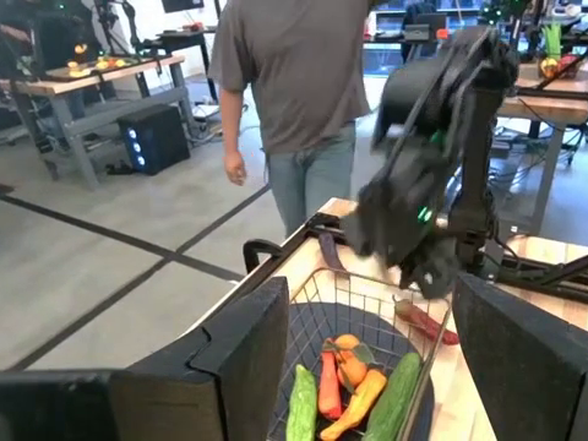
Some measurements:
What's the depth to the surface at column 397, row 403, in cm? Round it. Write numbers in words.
fifty-one centimetres
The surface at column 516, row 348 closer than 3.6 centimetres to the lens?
nope
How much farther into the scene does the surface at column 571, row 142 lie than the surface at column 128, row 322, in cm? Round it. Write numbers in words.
one hundred seventeen centimetres
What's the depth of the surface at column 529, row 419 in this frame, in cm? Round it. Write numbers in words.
seven centimetres
